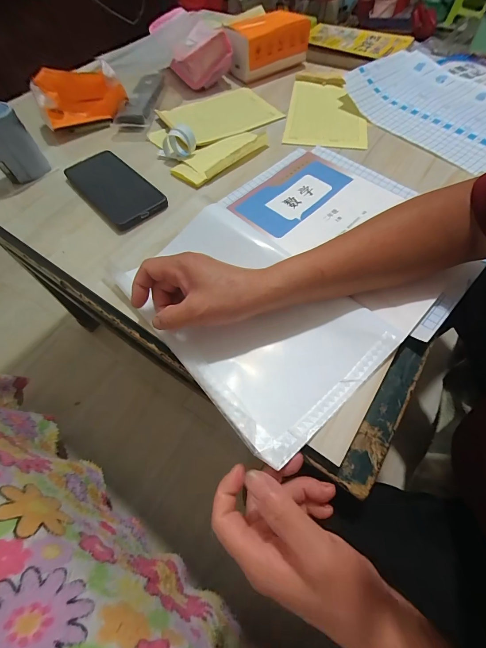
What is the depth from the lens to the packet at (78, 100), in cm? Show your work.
Edge pixels: (36, 101), (123, 85)
Real span parallel to the image plane ~ 14.1 cm
Apparent span = sqrt((123 - 36)**2 + (101 - 85)**2) = 88 px
Focal length ~ 280 px
Distance from the camera = focal length * real span / apparent span = 280 * 14.1 / 88 = 44.9 cm
